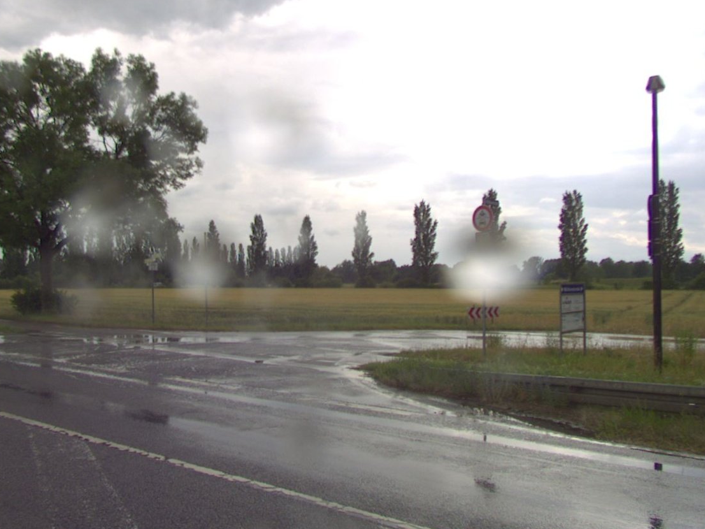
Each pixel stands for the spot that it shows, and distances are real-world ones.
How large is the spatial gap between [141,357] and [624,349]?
1186 cm

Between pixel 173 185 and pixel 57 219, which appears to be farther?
pixel 173 185

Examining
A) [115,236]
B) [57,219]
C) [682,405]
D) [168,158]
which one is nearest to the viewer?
[682,405]

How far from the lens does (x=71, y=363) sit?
41.6 ft

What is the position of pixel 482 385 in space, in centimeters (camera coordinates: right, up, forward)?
(182, -169, 944)

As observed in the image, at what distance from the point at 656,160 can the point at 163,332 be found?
16.8 m

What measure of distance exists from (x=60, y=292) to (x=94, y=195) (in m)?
7.46

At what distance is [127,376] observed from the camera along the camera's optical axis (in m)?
10.6

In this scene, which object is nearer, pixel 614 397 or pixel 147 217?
pixel 614 397

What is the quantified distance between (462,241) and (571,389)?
7.08 m

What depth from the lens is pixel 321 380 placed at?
10.6 metres

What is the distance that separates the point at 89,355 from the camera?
13821 millimetres

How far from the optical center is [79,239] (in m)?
36.3

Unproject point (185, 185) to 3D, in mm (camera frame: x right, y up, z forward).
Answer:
(-8845, 4105, 32876)

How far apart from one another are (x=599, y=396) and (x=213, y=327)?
21.2 meters

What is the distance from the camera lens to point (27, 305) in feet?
97.4

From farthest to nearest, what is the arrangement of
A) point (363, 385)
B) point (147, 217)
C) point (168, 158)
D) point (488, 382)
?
point (168, 158)
point (147, 217)
point (363, 385)
point (488, 382)

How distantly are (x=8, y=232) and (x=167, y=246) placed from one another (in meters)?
8.41

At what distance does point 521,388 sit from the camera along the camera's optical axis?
9241 millimetres

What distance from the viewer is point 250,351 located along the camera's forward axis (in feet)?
52.3

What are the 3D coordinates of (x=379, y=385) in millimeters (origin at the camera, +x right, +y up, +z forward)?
(421, -1917, 10469)

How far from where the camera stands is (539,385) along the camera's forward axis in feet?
29.4
